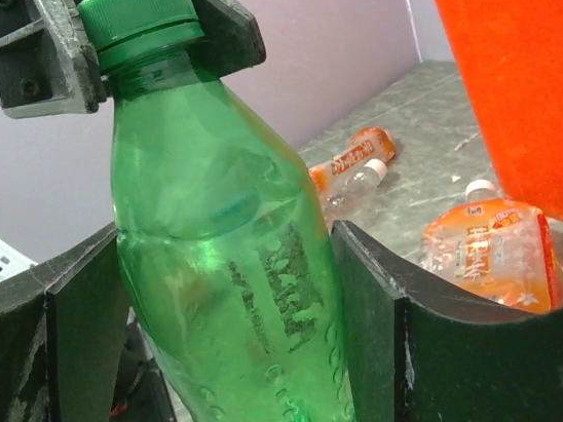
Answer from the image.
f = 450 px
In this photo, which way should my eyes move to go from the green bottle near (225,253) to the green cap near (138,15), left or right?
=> Left.
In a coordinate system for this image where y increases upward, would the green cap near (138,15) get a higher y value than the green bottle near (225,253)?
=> Yes.
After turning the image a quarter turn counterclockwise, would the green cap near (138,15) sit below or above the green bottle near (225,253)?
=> Below.
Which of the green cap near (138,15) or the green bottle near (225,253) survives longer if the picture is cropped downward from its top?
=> The green bottle.
